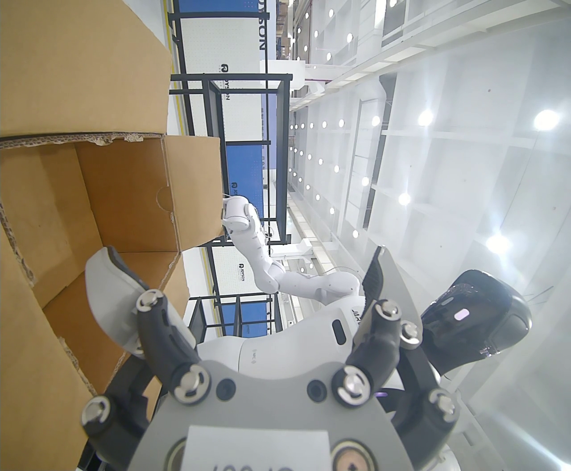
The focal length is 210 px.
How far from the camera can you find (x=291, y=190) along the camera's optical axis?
7.09 metres

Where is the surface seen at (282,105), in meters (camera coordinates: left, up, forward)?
(-0.042, 0.596, 0.934)

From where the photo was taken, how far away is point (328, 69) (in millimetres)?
4810

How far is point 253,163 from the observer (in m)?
3.06

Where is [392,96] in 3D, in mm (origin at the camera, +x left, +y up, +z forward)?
(-2550, 3048, 4363)

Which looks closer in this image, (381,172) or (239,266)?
(239,266)

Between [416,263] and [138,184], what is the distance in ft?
16.36

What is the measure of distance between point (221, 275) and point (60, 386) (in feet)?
12.34

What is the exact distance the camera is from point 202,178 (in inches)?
16.47

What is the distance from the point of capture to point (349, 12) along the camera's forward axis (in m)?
4.30

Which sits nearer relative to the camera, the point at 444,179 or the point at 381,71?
the point at 444,179

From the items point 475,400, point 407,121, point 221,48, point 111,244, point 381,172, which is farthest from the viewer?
point 381,172

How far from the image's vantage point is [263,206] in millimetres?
3371

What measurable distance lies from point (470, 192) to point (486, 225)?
564mm

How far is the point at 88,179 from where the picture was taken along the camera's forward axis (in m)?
0.37

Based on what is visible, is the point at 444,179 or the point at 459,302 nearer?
the point at 459,302

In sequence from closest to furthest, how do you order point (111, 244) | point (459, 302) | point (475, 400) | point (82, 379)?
point (82, 379)
point (111, 244)
point (459, 302)
point (475, 400)

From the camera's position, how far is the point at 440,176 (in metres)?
3.66

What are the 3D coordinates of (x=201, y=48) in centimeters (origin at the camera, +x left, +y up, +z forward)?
(83.6, 225.1, 239.7)

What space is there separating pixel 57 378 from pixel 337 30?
690.7 cm

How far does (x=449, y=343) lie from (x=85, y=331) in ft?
2.31

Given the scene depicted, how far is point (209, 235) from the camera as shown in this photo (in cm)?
48.9

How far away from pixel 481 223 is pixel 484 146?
3.817 feet
